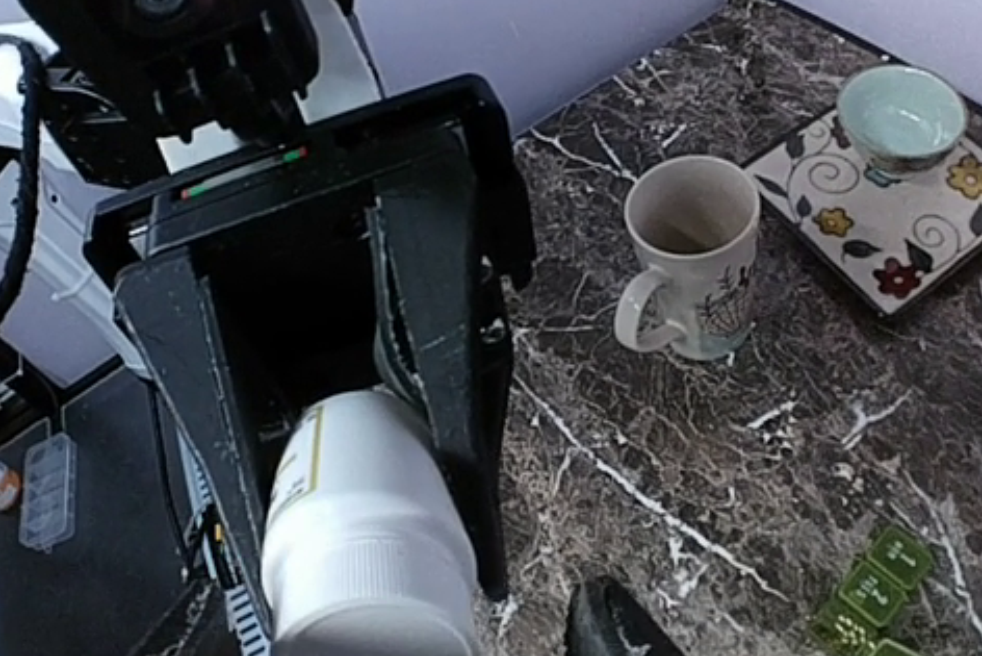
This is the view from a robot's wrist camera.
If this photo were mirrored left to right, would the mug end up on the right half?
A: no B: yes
A: no

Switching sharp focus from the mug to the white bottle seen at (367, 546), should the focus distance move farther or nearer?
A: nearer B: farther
A: nearer

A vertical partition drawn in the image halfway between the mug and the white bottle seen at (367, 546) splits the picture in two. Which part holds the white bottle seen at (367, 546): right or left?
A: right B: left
B: left

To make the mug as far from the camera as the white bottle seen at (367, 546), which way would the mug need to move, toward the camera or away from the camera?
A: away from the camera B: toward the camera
B: toward the camera

